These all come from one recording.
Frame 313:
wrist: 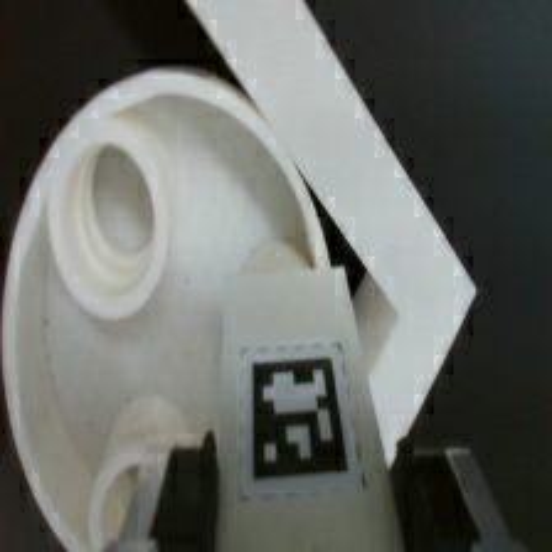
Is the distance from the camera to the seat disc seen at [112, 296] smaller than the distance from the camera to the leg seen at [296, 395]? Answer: No.
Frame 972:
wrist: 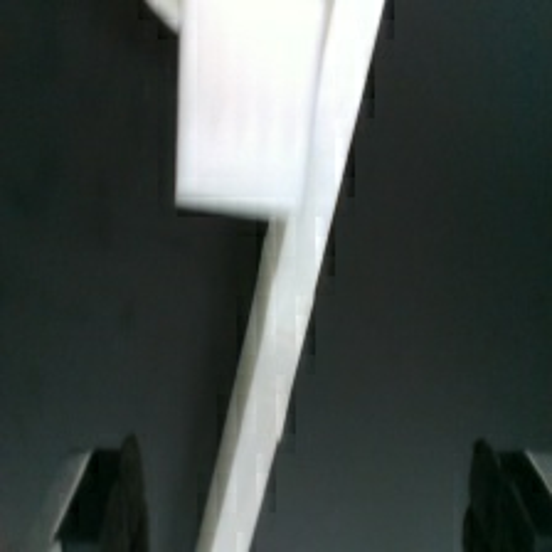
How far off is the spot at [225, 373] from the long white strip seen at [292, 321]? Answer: 52 mm.
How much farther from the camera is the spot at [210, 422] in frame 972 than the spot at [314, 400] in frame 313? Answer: 151 mm.
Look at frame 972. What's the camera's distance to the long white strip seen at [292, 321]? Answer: 194 mm.
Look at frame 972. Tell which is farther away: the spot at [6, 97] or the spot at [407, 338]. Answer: The spot at [407, 338].
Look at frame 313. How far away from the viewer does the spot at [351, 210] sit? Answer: 121 mm.
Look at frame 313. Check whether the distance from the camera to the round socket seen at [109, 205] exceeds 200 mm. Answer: No.
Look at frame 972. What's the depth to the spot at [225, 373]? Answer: 224 mm.
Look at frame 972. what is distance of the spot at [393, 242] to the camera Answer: 223 mm.
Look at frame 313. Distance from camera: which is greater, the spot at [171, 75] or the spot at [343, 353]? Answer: The spot at [171, 75].
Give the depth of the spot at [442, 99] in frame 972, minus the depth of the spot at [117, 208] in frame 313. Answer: 77 mm.
